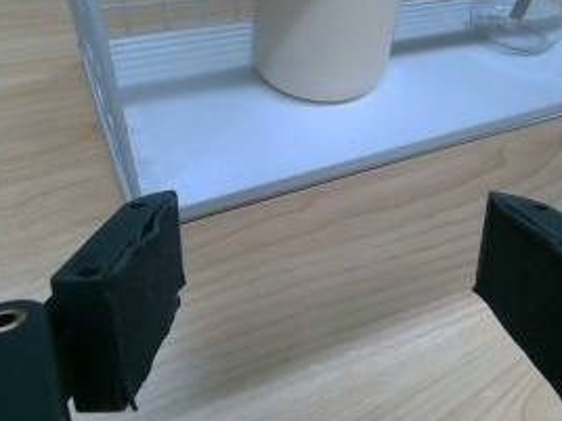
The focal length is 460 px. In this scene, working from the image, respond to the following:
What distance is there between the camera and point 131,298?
0.247 ft

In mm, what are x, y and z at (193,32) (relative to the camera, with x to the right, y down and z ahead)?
(-59, -121, 305)

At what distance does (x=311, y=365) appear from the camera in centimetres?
18.5

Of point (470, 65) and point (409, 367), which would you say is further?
point (470, 65)

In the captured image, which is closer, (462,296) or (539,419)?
(539,419)

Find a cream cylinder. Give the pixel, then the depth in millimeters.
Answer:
(323, 15), 225 millimeters

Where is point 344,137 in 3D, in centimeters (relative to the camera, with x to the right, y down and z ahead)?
(3.5, -4.1, 25.1)

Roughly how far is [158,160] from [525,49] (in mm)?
269

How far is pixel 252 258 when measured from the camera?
215 mm

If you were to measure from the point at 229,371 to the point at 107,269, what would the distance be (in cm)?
12.4

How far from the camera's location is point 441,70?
30.2cm

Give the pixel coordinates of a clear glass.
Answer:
[527, 11]

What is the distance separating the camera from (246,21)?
1.046 feet

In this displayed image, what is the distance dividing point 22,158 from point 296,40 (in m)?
0.16

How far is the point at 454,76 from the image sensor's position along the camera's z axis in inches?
11.75

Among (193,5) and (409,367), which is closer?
(409,367)

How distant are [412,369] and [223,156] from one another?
0.437 feet

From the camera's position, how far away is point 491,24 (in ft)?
1.05

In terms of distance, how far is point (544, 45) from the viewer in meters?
0.32
